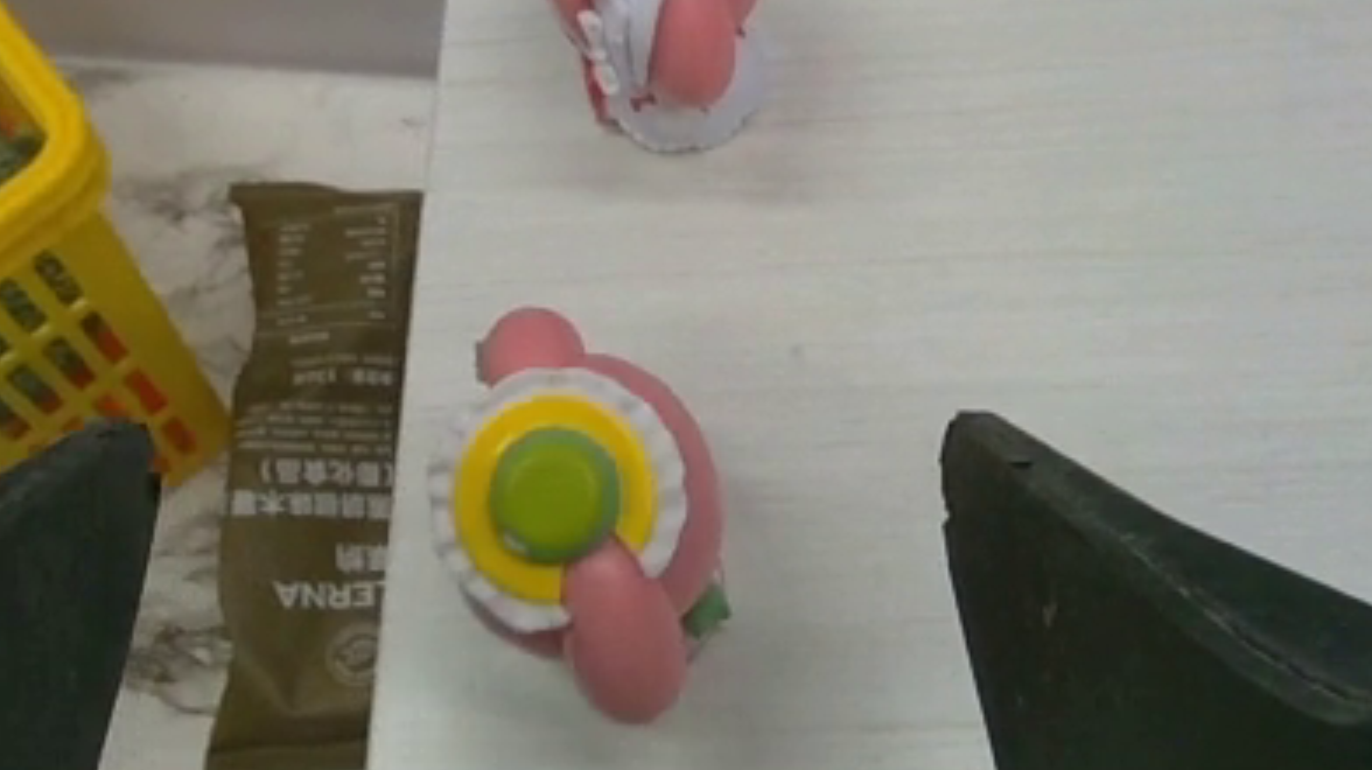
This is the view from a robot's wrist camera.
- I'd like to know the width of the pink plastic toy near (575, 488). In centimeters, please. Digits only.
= 3.8
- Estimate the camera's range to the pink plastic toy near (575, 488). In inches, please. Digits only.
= 6.7
